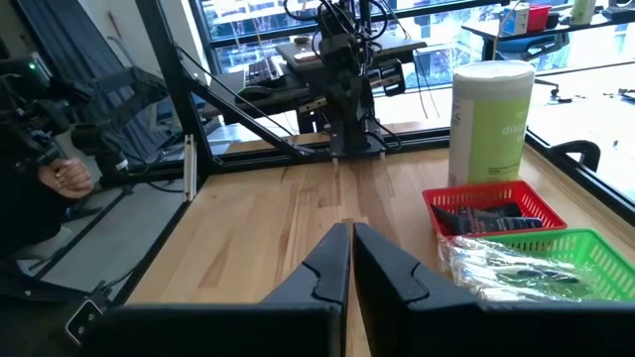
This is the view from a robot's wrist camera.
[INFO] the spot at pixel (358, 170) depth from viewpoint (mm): 688
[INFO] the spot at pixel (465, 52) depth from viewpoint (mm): 3167
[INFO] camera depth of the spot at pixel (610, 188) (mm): 495
